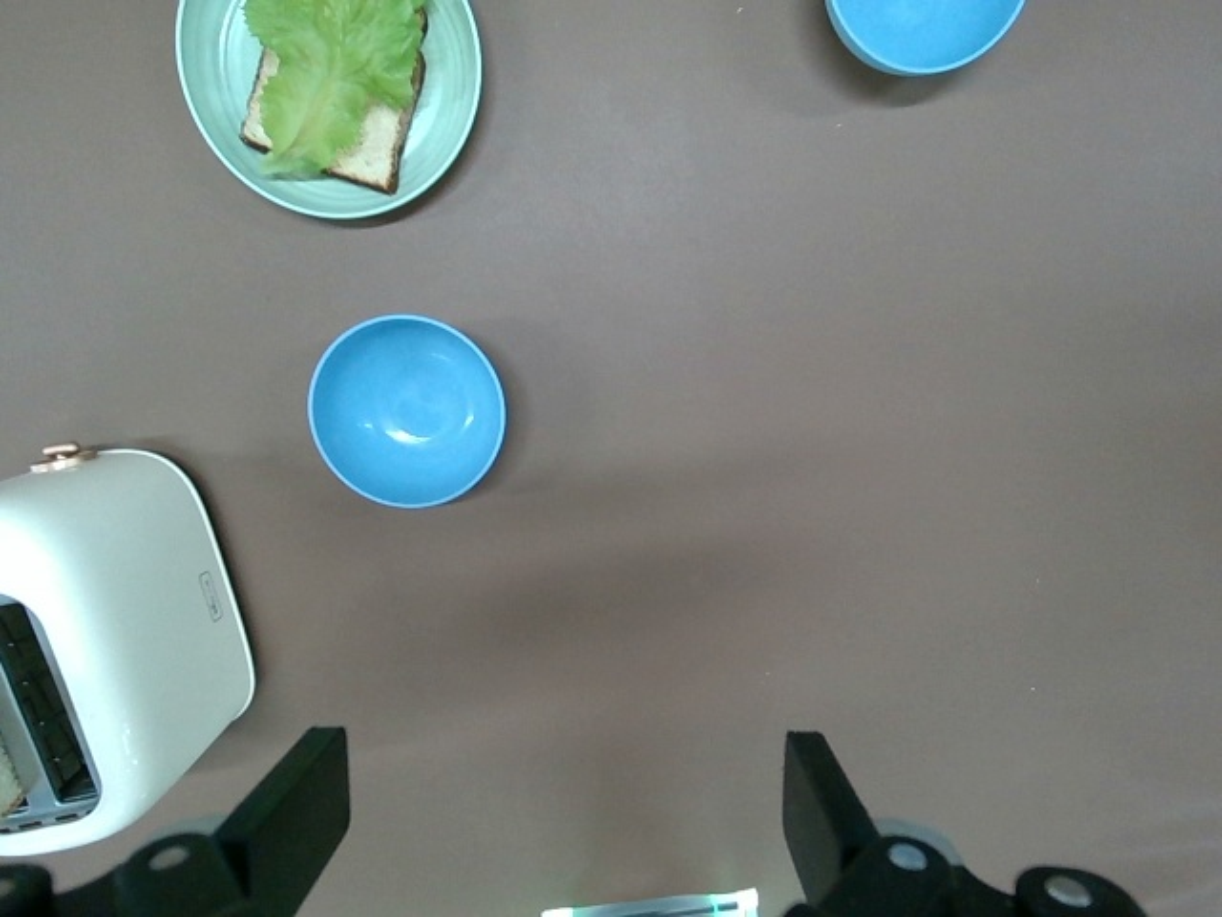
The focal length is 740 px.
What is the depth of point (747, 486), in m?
0.582
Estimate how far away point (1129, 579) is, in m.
0.610
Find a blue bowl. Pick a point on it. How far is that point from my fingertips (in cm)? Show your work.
Where the fingertips would meet: at (570, 746), depth ≈ 16.4 cm
Blue bowl: at (405, 392), depth ≈ 55.0 cm
Forward = object depth − fingertip depth = 55.0 − 16.4 = 38.6 cm
Right of the fingertips ≈ -14.7 cm
Down from the fingertips ≈ -11.7 cm
Total distance = √(forward² + right² + down²) = √(38.6² + (-14.7)² + (-11.7)²) = 42.9 cm
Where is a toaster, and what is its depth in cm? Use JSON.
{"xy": [125, 650], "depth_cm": 43.9}
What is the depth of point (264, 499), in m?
0.572
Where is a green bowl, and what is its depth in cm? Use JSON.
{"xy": [218, 52], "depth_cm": 49.7}
